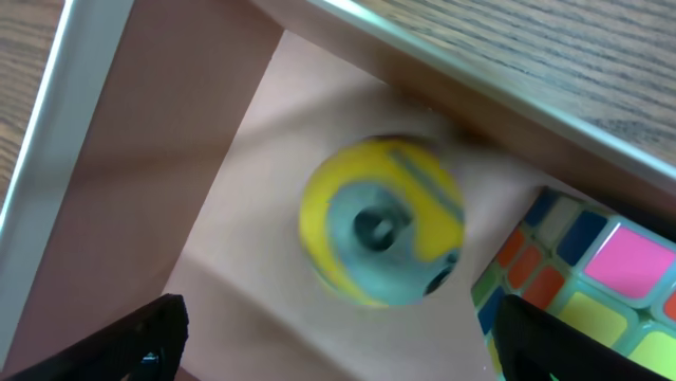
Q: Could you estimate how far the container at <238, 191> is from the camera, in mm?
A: Approximately 171 millimeters.
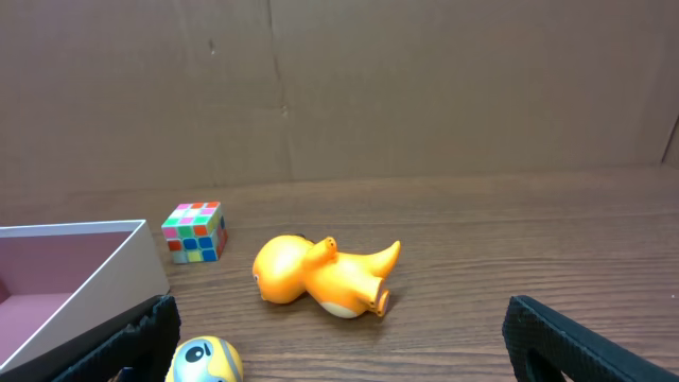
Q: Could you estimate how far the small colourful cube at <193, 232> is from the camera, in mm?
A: Approximately 414 millimeters.
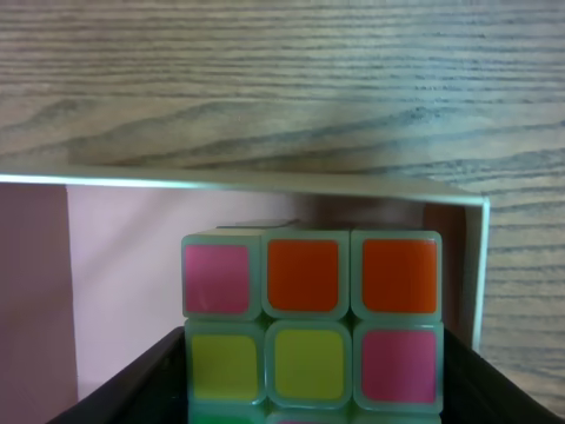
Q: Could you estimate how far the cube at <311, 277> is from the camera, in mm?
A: Approximately 80 millimeters.
